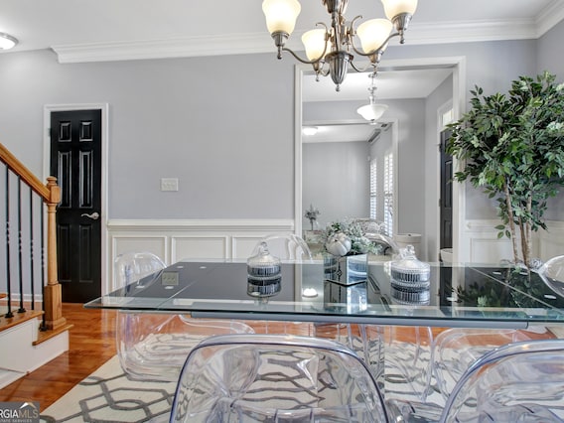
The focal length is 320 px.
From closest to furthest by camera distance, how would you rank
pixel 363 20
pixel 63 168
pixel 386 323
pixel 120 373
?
pixel 386 323 < pixel 120 373 < pixel 363 20 < pixel 63 168

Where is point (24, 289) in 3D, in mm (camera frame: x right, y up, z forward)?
(-2830, -858, 3644)

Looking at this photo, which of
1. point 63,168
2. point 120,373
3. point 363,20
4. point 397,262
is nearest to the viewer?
point 397,262

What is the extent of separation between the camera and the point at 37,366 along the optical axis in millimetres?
2156

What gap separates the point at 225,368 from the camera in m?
0.89

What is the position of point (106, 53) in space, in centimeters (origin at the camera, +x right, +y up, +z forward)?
(-182, 165, 341)

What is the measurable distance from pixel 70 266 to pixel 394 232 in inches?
176

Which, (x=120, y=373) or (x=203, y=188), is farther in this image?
(x=203, y=188)

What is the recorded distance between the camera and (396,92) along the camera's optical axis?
480cm

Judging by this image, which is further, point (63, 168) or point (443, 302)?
point (63, 168)

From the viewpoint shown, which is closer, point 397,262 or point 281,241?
point 397,262

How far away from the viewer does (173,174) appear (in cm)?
337

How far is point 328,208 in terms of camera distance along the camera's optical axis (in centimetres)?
879

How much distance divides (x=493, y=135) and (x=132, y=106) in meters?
3.44

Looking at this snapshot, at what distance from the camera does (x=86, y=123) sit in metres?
3.48

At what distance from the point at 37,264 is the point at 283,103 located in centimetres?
313

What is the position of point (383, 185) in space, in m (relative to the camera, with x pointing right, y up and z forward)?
(2.19, 0.56, 6.79)

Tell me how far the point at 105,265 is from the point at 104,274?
10 cm

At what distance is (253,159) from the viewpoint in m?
3.26

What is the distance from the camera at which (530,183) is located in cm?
249

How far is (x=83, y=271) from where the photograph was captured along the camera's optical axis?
3.53 metres

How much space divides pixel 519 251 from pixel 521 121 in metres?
1.23

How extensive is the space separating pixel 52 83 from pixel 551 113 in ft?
15.3
